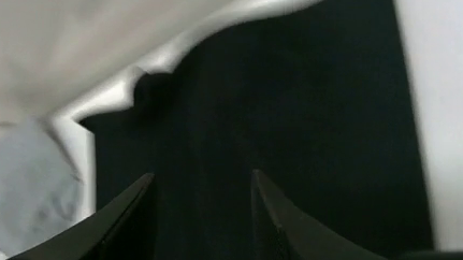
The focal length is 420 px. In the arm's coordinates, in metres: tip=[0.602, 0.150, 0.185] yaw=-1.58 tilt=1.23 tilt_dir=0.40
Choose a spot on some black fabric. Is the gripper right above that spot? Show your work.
Black fabric: pixel (298, 96)
Spot straight below the gripper: (402, 184)
Gap right in the picture ≈ -0.065 m
Gap up in the picture ≈ 0.064 m
Picture right, in the arm's axes = (cos(yaw), sin(yaw)) = (cos(-1.58), sin(-1.58)) = (-0.009, -1.000)
Picture up, in the arm's axes = (-sin(yaw), cos(yaw)) = (1.000, -0.009)
Move = gap right * picture right + gap up * picture up = -0.065 * (-0.009, -1.000) + 0.064 * (1.000, -0.009) = (0.065, 0.064) m
Target = tip + move = (0.602, 0.150) + (0.065, 0.064) = (0.667, 0.214) m
Distance to move = sqrt(0.065^2 + 0.064^2) = 0.091 m
Lined up (within 0.02 m)? 0.091 >= 0.02, so no
